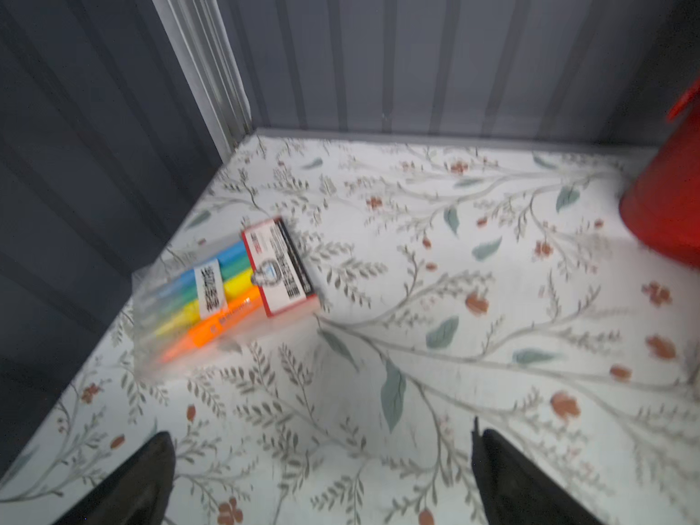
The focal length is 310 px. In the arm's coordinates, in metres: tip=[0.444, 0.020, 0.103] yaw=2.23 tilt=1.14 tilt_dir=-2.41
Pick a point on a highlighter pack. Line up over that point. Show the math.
Highlighter pack: pixel (234, 288)
Going straight down, the gripper lands at: (347, 488)
Error right in the picture ≈ -0.081 m
Error up in the picture ≈ 0.122 m
Picture right, in the arm's axes = (cos(yaw), sin(yaw)) = (cos(2.23), sin(2.23)) = (-0.612, 0.790)
Picture up, in the arm's axes = (-sin(yaw), cos(yaw)) = (-0.790, -0.612)
Move = error right * picture right + error up * picture up = -0.081 * (-0.612, 0.790) + 0.122 * (-0.790, -0.612) = (-0.047, -0.139) m
New position = tip + move = (0.444, 0.020) + (-0.047, -0.139) = (0.397, -0.119) m
Length of the move = sqrt((-0.047)^2 + (-0.139)^2) = 0.147 m
Lined up before the move (within 0.02 m)? 0.147 >= 0.02, so no
